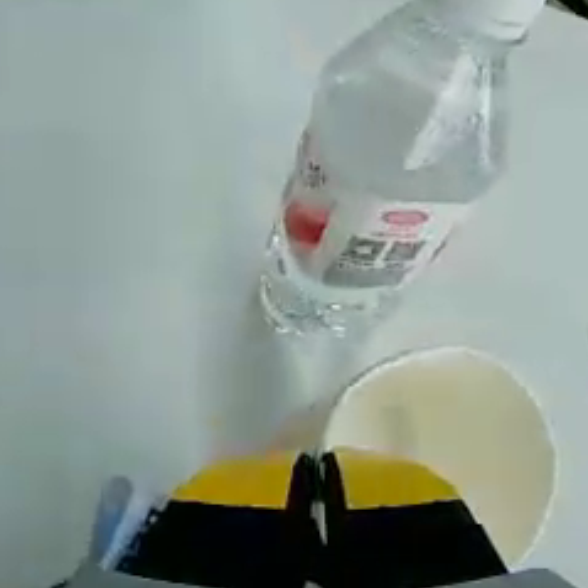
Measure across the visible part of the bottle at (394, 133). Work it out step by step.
True size ~ 6.3 cm
Edge pixels: (314, 107), (501, 169)
Size in the image = sqrt((501 - 314)**2 + (169 - 107)**2) = 197 px
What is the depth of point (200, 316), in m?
0.237
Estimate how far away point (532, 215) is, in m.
0.341
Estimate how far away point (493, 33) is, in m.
0.127
